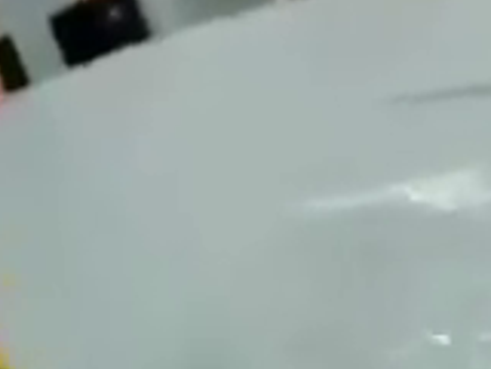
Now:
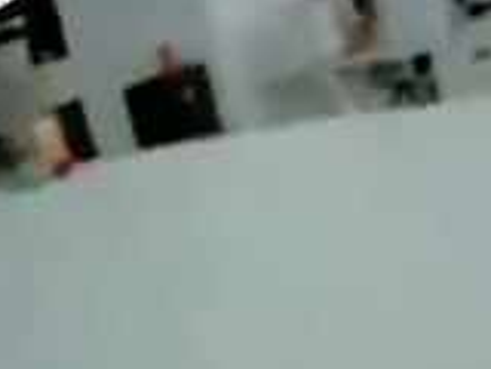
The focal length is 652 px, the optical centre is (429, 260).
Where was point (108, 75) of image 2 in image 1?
[34, 5]
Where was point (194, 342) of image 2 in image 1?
[49, 272]
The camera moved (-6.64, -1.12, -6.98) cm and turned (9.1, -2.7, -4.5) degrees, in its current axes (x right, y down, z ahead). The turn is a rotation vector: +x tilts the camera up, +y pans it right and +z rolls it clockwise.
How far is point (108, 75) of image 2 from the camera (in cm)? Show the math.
In image 1: (34, 5)
Lens distortion: too large to triangulate
Depth by eye ≈ 264.6 cm
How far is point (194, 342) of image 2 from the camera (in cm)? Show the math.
In image 1: (49, 272)
Lens distortion: too large to triangulate
Depth by eye ≈ 46.9 cm
